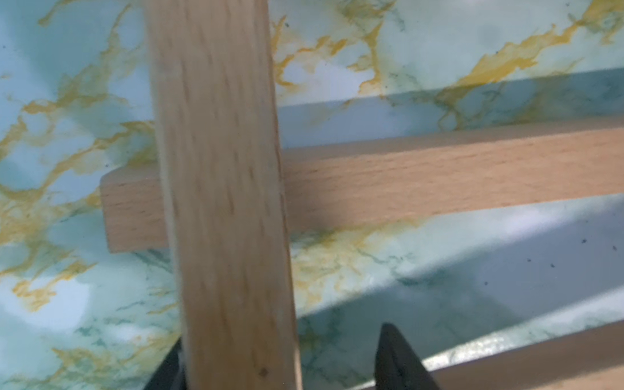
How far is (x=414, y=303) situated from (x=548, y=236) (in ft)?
0.155

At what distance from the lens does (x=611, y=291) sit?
14.1 centimetres

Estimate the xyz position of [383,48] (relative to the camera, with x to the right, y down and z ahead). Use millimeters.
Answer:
(21, -40, 109)

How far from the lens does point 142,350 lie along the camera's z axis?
0.407 ft

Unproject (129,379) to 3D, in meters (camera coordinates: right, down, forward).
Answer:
(-0.057, 0.053, 0.126)

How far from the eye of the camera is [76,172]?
0.350ft

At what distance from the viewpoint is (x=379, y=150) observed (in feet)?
0.327

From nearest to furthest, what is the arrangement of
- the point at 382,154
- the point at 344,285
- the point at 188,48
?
the point at 188,48, the point at 382,154, the point at 344,285

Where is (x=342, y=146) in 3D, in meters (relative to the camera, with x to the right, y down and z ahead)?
(0.008, -0.013, 0.107)

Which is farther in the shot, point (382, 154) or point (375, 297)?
point (375, 297)

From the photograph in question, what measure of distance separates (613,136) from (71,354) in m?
0.164

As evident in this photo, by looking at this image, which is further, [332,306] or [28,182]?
[332,306]

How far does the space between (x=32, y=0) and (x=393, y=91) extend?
0.341 ft

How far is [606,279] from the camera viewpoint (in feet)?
0.459

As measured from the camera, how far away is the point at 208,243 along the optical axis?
67mm

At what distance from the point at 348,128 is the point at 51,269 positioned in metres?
0.097

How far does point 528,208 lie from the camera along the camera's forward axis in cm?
12.9

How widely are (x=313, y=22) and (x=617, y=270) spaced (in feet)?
0.409

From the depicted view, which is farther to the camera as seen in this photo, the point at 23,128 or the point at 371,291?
the point at 371,291

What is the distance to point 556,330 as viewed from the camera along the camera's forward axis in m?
0.142

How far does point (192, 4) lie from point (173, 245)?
0.039 m

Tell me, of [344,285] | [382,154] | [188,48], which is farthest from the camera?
[344,285]

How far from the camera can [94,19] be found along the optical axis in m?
0.096
